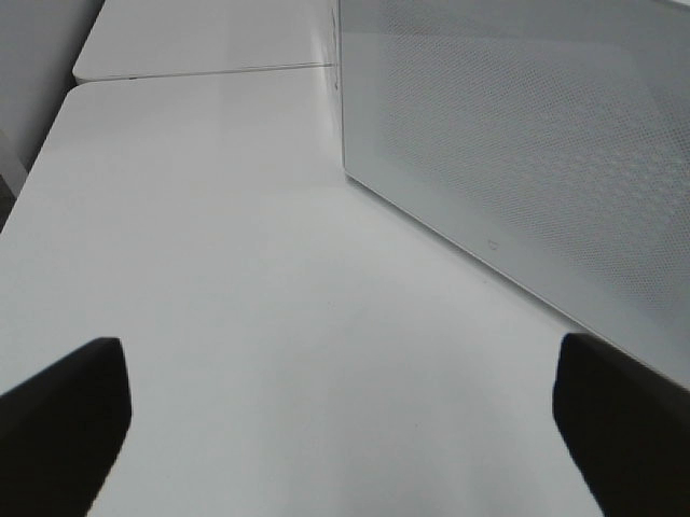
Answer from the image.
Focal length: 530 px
| the microwave door at column 519, row 140 z distance from camera (cm) | 36 |
| more distant of the point at column 409, row 348 / the point at column 238, row 162 | point at column 238, row 162 |
| the point at column 350, row 156 depth estimate (cm) | 52 |
| direct distance the point at column 515, row 228–the microwave door at column 519, row 140 (cm) | 8 |
